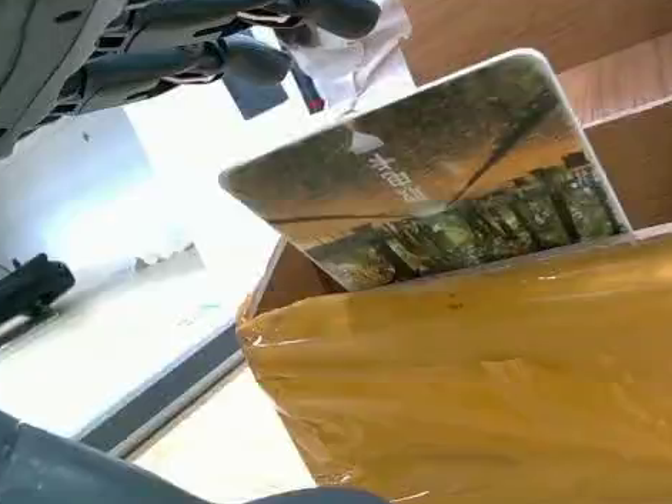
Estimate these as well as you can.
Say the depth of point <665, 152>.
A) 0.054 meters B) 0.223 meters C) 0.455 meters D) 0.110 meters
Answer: D
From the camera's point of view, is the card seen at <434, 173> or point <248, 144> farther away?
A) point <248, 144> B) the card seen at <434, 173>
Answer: A
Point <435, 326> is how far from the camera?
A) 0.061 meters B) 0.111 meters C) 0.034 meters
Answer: B
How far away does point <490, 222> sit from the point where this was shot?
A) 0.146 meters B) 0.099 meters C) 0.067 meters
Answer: B
